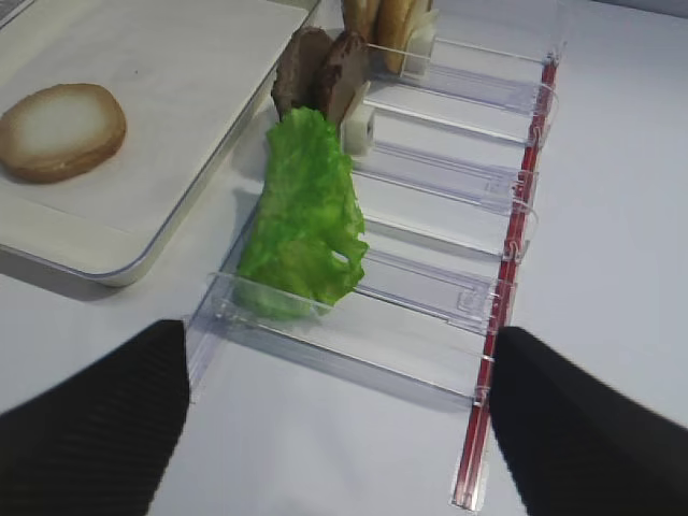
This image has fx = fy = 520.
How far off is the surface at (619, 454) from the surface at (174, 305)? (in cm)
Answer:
31.0cm.
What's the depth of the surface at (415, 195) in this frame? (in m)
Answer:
0.397m.
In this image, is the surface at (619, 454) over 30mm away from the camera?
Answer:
Yes.
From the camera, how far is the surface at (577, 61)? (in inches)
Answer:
19.4in.
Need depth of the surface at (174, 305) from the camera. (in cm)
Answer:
34.2cm.
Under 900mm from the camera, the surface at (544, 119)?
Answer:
Yes.
